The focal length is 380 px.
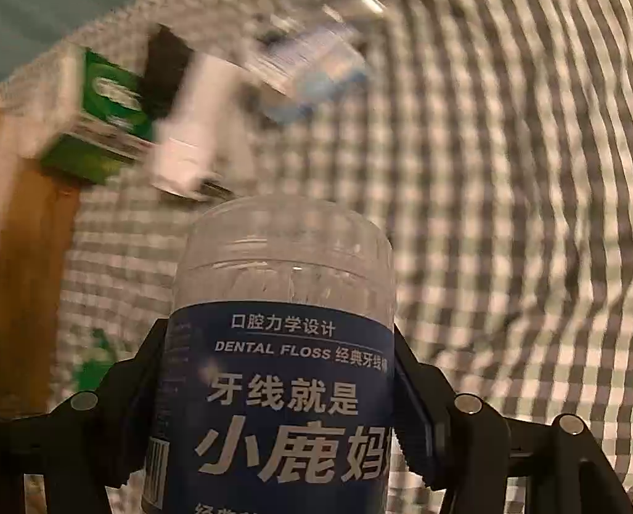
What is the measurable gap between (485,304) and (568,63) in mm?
156

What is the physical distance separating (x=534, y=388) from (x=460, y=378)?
0.04 m

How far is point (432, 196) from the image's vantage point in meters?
0.20

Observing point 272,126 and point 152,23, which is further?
point 152,23

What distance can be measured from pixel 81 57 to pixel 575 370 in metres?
0.39

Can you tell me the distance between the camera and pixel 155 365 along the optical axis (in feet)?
0.29

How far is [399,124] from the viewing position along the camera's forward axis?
0.687 feet

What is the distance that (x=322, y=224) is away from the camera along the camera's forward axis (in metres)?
0.10

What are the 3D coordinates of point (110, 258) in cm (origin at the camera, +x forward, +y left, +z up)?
(27.3, 16.5, -0.3)

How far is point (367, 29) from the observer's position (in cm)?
22.9

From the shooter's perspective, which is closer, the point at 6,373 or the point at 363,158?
the point at 363,158

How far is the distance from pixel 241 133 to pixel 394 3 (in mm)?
147

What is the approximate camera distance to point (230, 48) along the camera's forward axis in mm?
273

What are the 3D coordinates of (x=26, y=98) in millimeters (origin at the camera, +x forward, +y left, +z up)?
(398, 421, 228)

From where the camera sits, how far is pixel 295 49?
21.0 cm

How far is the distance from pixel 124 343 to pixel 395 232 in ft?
0.68

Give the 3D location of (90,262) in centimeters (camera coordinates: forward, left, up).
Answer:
(28.2, 19.1, -0.8)

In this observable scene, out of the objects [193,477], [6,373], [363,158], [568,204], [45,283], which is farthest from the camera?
[45,283]

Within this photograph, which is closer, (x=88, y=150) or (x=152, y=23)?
(x=88, y=150)

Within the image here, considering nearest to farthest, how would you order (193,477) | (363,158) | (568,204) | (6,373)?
(193,477)
(568,204)
(363,158)
(6,373)

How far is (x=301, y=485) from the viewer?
0.07m

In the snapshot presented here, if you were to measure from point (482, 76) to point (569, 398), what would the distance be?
7.35 inches

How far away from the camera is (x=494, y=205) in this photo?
0.600 ft
